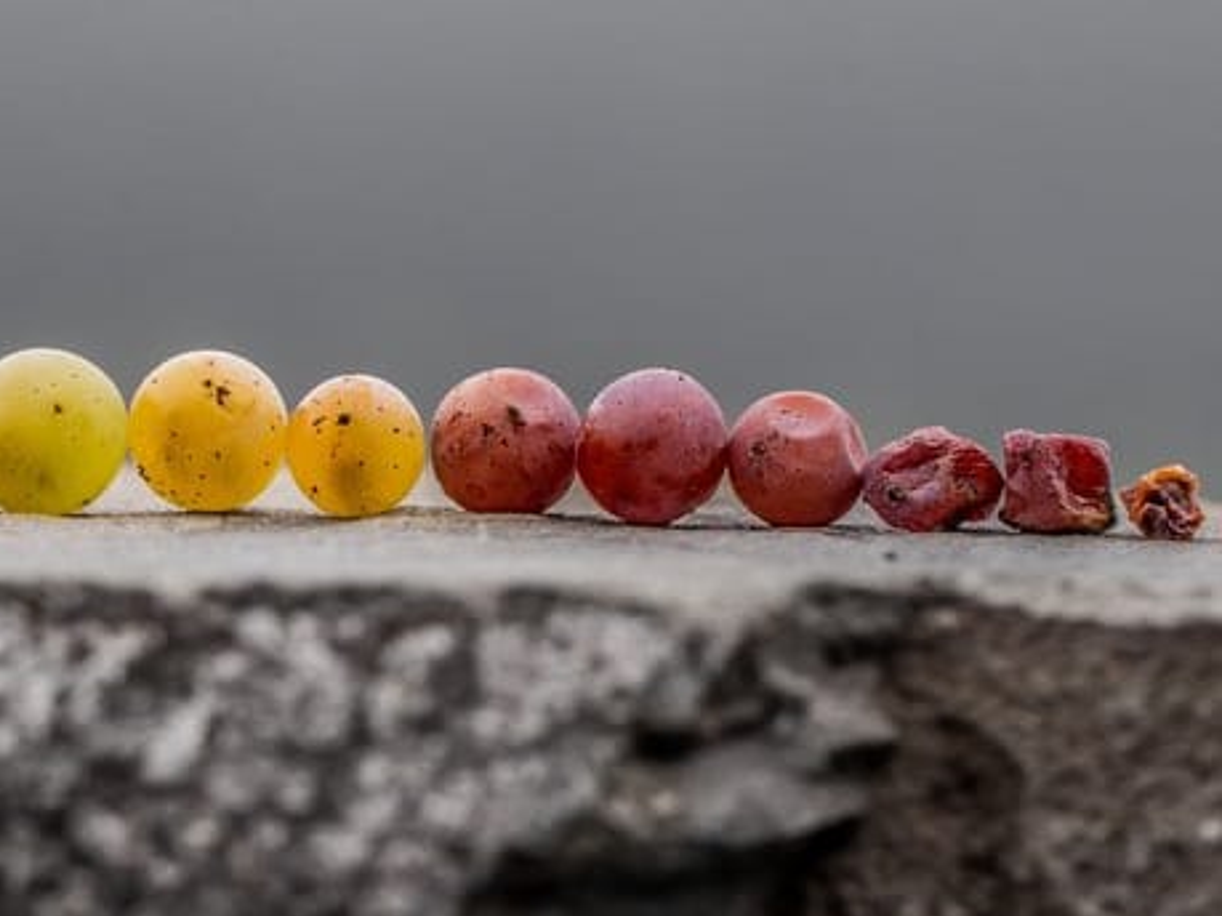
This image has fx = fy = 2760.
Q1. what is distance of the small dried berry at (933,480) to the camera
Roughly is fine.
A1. approx. 10 in

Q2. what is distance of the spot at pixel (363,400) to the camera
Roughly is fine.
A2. approx. 10 in

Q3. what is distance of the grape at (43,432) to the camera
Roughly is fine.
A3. approx. 10 in

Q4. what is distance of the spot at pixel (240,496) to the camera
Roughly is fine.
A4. approx. 10 in

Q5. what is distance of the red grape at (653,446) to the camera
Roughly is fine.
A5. approx. 10 in

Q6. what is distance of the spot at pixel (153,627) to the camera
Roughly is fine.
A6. approx. 7 in

